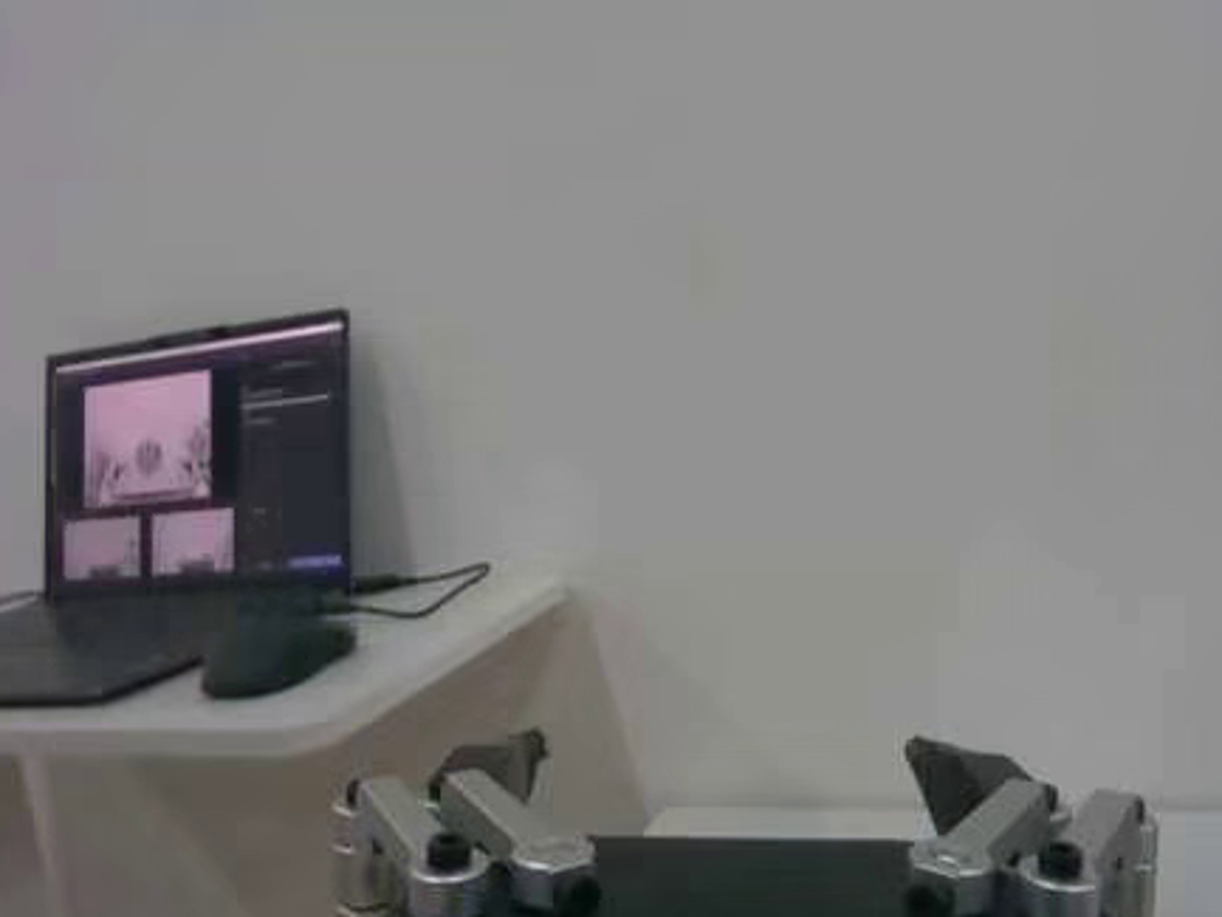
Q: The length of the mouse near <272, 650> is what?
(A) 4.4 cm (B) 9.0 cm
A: (B) 9.0 cm
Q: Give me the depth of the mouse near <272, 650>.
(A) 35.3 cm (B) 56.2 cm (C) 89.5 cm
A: (B) 56.2 cm
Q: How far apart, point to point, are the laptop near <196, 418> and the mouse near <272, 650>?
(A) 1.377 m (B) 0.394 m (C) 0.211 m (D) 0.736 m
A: (B) 0.394 m
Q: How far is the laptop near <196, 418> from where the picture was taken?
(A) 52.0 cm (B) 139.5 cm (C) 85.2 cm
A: (C) 85.2 cm
